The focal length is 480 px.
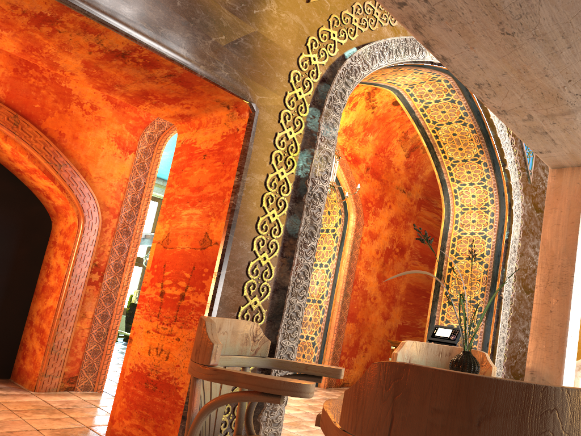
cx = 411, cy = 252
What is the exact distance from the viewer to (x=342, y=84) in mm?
4210

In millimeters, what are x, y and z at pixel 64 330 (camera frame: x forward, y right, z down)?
(5413, -3823, 867)

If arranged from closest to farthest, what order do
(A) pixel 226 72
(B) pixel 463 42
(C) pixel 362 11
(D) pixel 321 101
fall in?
(B) pixel 463 42 → (A) pixel 226 72 → (D) pixel 321 101 → (C) pixel 362 11

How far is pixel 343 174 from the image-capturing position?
8.73 meters

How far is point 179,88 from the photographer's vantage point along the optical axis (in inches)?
139

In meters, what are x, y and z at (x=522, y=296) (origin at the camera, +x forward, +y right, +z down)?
(7.59, 1.82, 0.69)

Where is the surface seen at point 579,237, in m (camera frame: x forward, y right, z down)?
(3.15, 1.12, -0.10)

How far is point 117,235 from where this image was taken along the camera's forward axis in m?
5.84

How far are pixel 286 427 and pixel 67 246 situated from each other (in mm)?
3309

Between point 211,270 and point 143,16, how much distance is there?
5.53ft

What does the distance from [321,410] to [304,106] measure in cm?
421

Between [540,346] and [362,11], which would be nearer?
[540,346]

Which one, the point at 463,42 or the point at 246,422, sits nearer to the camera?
the point at 463,42

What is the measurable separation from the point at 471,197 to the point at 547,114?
190 inches

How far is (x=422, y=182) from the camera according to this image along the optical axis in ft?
35.2

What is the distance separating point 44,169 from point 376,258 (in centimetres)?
562

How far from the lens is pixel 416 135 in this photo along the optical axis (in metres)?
9.73

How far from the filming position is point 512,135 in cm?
712

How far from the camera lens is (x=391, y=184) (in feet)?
32.6

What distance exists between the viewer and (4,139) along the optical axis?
4.98 metres

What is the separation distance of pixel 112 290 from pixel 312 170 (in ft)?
11.5

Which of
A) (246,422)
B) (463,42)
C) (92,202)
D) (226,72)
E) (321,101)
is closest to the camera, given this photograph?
(463,42)

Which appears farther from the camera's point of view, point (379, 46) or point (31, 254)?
point (31, 254)
